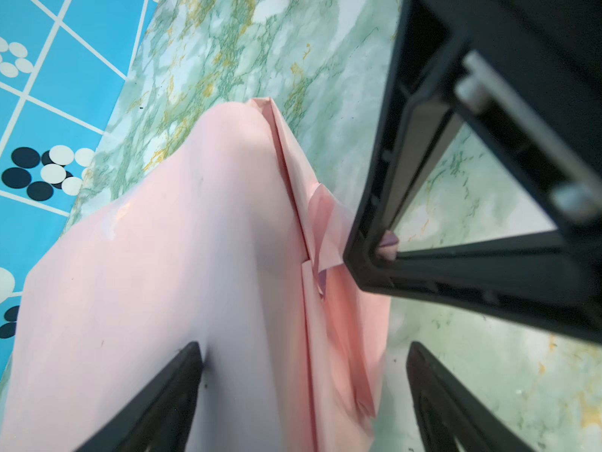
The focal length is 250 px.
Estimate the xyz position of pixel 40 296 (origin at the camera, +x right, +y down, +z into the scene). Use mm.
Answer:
(-152, 38, 149)

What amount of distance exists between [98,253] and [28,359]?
0.06 meters

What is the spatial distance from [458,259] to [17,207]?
473 mm

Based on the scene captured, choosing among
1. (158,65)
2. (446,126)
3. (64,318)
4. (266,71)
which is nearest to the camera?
(446,126)

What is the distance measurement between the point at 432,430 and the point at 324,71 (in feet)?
0.68

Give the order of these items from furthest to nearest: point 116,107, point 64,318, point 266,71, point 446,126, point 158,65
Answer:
1. point 116,107
2. point 158,65
3. point 266,71
4. point 64,318
5. point 446,126

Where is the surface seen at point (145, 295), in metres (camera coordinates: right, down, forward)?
(-0.072, 0.030, 0.119)

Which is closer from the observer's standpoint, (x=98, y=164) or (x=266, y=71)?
(x=266, y=71)

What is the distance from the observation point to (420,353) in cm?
8.5

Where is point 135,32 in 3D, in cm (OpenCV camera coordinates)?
(-24.8, -27.2, 36.2)

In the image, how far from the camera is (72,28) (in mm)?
308

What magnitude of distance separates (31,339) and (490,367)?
23.6 centimetres

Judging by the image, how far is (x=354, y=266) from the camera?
9.5cm

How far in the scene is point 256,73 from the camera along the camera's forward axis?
0.739 feet

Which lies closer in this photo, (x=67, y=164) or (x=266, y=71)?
(x=266, y=71)

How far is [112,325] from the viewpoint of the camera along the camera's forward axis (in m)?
0.12

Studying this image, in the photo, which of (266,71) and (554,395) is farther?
(266,71)

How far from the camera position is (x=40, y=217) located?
1.105ft

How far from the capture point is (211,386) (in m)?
0.09

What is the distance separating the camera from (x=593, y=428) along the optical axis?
10.3 centimetres

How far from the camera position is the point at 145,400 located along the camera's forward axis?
0.07 meters

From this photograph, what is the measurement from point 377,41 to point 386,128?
161 millimetres

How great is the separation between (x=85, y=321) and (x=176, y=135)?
191mm
